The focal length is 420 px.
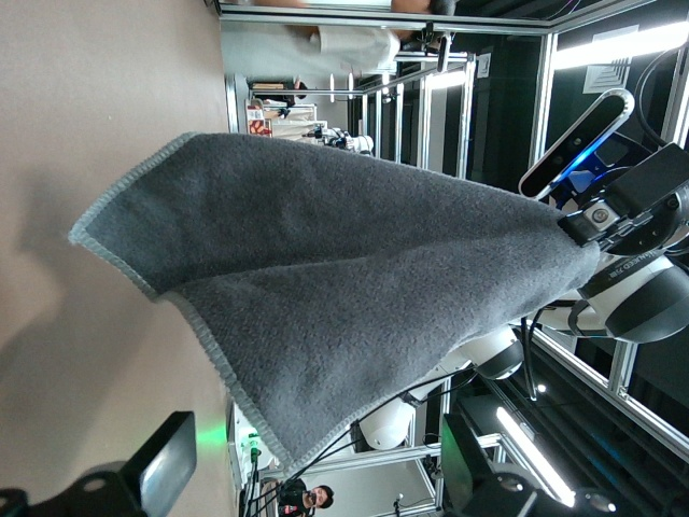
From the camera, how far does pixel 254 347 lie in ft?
0.493

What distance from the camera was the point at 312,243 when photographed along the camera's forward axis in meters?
0.201

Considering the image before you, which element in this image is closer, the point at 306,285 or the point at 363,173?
the point at 306,285

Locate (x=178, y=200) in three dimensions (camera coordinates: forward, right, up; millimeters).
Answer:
(184, -75, 28)

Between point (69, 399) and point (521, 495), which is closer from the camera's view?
point (521, 495)

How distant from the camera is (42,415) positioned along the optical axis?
0.216m

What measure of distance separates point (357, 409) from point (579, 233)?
0.568 feet

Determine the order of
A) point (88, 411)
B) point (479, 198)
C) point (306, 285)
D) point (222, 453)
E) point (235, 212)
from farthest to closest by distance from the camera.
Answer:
point (222, 453) > point (88, 411) > point (479, 198) > point (235, 212) > point (306, 285)

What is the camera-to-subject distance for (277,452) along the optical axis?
14.7 centimetres

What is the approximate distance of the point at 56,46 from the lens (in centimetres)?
25.9

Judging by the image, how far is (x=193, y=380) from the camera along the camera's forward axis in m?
0.585

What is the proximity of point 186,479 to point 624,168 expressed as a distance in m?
0.380

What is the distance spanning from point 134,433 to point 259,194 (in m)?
0.265

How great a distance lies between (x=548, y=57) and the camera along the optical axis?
1.531 meters

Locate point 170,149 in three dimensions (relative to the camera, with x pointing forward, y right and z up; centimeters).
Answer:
(18.4, -7.9, 5.1)

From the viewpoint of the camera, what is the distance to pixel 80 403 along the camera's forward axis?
0.257 metres

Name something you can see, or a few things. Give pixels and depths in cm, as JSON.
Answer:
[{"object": "towel", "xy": [335, 291], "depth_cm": 17.3}]

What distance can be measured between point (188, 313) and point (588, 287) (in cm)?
43.1
